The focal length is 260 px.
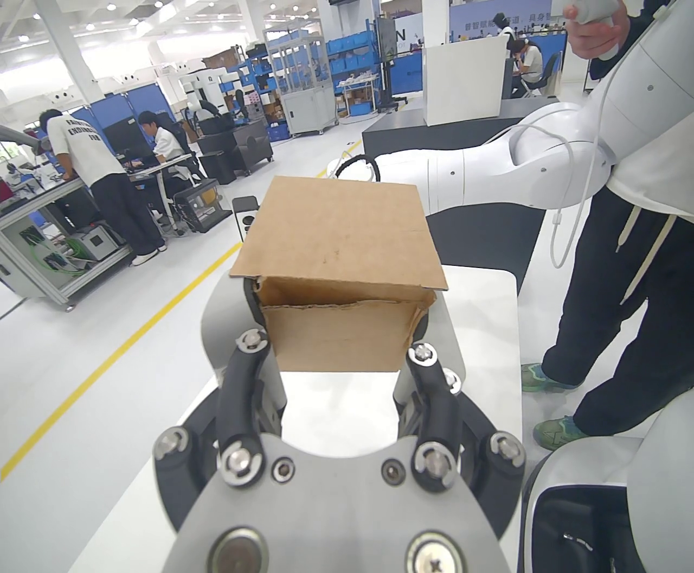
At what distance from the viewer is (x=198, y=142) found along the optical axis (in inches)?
154.82

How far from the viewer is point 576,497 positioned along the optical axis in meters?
0.545

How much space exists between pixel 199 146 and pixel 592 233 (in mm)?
4880

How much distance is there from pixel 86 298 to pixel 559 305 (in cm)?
373.2

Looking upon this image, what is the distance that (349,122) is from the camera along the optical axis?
5.835 meters

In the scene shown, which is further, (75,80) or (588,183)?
(75,80)

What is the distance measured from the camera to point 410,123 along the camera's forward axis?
1.038 meters

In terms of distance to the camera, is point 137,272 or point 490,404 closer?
point 490,404

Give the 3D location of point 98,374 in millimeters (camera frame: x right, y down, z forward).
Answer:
(-1541, 540, 1570)

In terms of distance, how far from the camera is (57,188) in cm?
207.4

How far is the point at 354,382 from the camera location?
19.73 inches

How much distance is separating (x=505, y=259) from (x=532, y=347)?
423 millimetres

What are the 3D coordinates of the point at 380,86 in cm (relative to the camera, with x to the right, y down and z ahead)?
(96.2, -470.4, 580.1)

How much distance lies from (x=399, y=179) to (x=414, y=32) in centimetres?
759.1

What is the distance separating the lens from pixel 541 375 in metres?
0.968

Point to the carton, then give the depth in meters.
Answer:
[336,239], 0.113 meters

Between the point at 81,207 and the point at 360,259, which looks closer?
the point at 360,259

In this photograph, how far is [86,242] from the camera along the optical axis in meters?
2.283
